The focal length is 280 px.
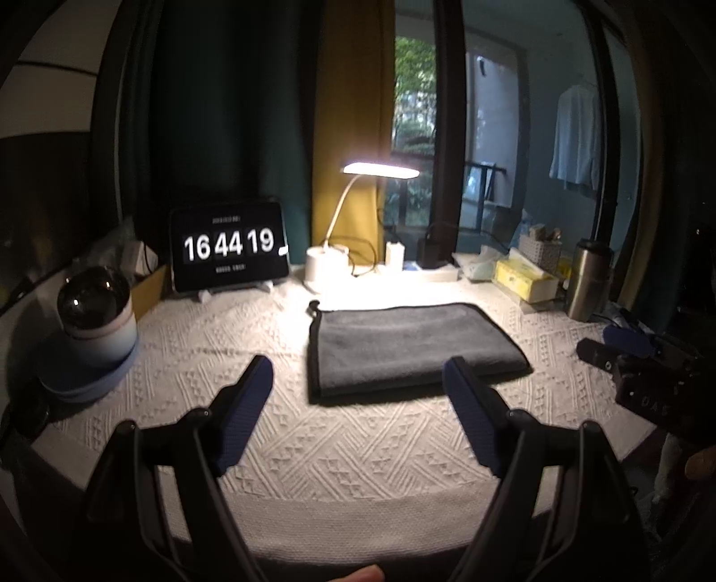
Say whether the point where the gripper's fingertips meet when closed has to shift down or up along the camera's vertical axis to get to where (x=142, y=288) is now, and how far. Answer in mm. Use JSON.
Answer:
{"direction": "up", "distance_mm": 34}

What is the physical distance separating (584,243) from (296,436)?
59.2 centimetres

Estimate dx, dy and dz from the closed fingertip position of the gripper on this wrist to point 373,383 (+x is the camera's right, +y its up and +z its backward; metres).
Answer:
(0.020, -0.072, -0.168)

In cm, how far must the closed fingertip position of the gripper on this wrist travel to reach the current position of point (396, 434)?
17.0

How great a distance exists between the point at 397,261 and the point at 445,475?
444 millimetres

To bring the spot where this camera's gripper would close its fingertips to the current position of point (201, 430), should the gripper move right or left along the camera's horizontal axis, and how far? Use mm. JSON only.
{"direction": "left", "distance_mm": 46}

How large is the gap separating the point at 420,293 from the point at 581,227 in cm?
199.7

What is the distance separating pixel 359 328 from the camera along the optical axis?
407mm

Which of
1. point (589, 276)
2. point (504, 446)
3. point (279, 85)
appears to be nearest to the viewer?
point (504, 446)

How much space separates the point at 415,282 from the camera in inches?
23.85

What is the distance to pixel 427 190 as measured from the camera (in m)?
0.85

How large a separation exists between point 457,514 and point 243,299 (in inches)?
18.91

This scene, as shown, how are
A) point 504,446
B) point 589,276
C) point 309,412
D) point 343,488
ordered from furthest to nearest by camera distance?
point 589,276
point 309,412
point 343,488
point 504,446

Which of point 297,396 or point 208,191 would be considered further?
point 208,191

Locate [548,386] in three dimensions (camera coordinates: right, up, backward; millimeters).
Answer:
(266, -134, -293)

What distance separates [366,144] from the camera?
0.51m

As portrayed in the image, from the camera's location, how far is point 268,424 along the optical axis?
0.25 meters

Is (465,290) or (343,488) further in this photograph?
(465,290)

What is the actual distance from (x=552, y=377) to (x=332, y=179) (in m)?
0.54

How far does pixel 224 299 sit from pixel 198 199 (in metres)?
0.25

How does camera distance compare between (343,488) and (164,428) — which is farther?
(343,488)

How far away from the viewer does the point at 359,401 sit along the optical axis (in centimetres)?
29.1

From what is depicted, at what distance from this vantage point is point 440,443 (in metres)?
0.24

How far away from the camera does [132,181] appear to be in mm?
418

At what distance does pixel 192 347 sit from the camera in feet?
1.14

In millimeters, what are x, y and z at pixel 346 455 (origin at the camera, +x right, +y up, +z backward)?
(-10, -157, -224)

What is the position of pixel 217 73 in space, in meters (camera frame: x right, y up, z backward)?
(-0.298, 0.462, -0.394)
